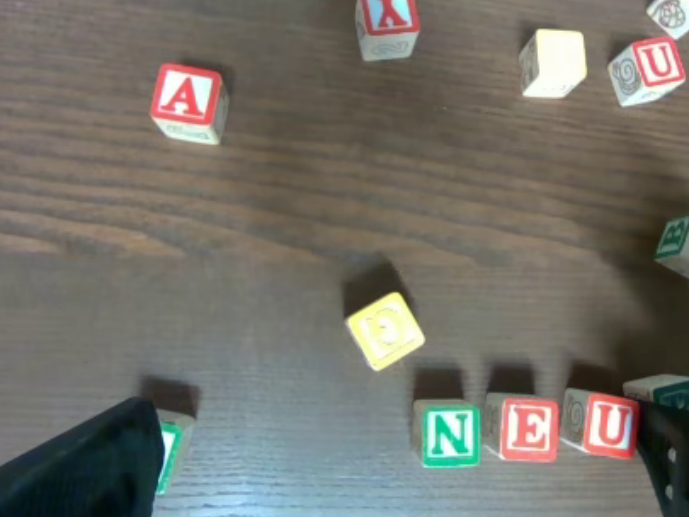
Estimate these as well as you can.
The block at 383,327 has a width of 1.2in.
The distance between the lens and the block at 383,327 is 11.0in.
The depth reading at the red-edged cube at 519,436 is 11.2in.
